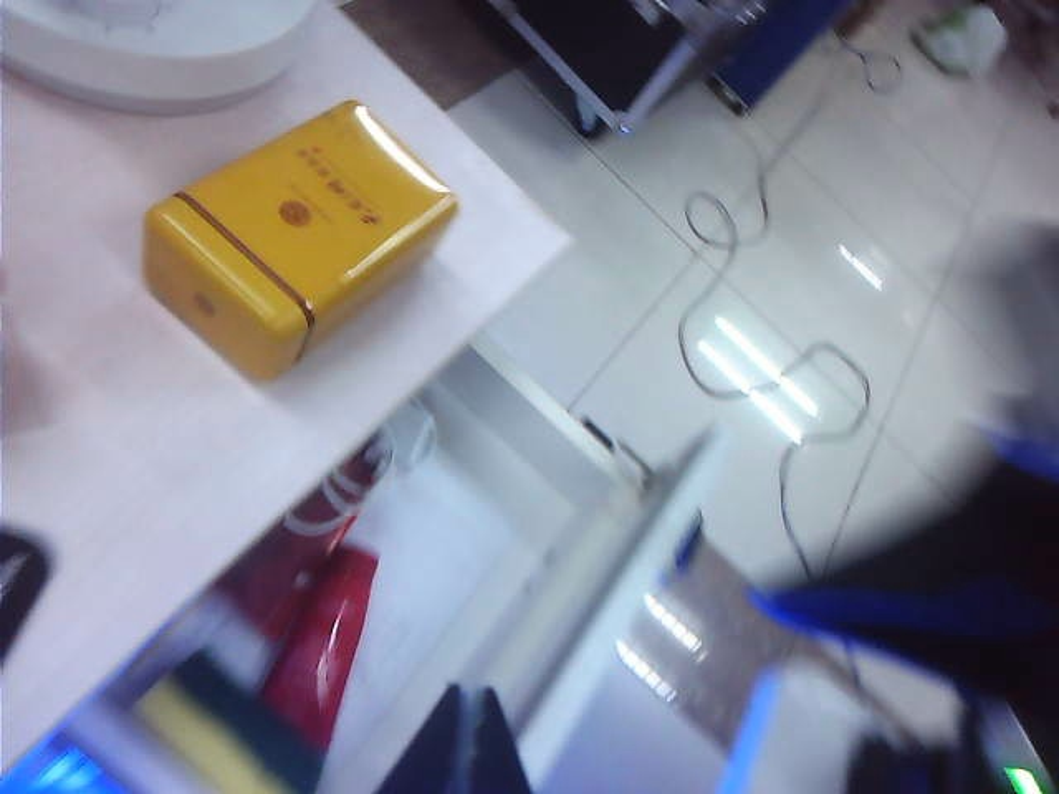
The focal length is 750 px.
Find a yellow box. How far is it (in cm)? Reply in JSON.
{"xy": [270, 248], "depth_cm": 34.0}
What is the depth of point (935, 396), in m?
1.91
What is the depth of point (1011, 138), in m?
2.81
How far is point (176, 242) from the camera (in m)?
0.33
